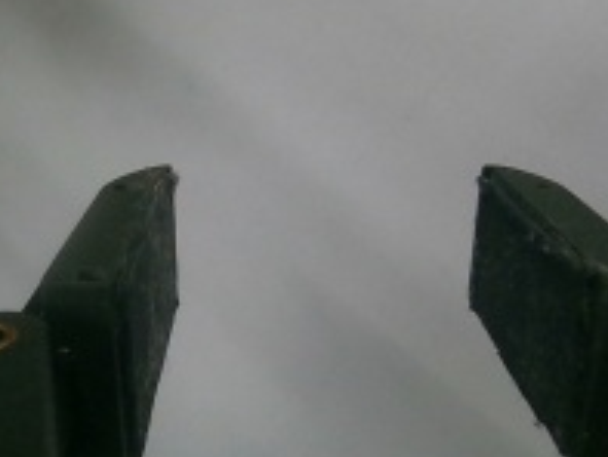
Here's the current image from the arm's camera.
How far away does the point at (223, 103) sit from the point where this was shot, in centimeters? 18.7 cm.
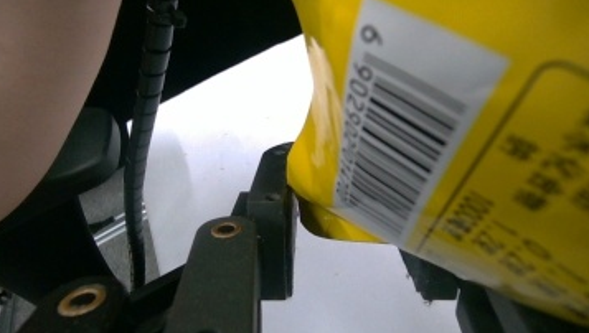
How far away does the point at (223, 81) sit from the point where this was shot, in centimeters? 37.2 cm.
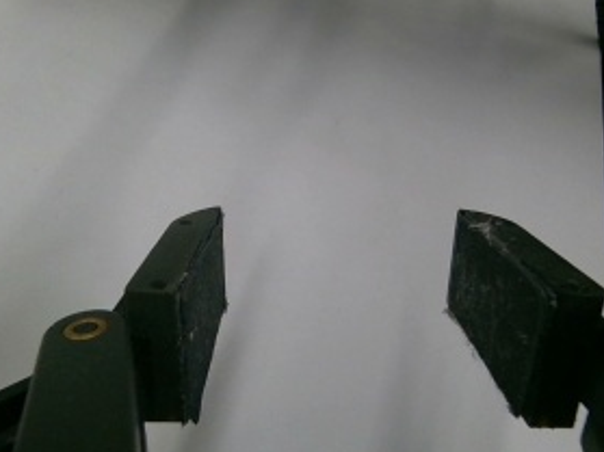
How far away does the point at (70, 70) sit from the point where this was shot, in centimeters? 18.3 cm.
